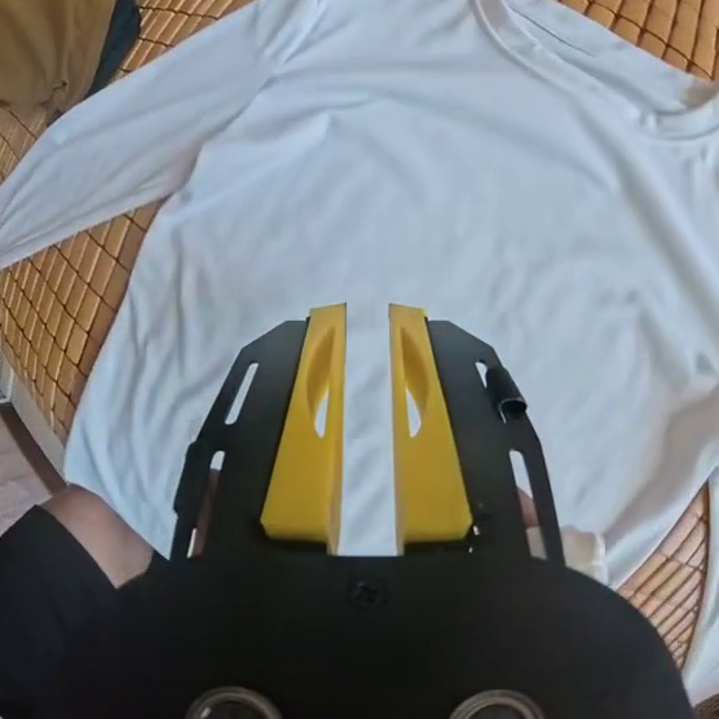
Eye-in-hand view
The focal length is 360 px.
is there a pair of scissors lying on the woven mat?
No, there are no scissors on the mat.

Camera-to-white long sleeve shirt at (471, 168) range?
Approximately 19.2 centimeters.

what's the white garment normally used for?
It's worn as clothing on the upper body.

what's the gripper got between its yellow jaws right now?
The jaws are open and not gripping anything.

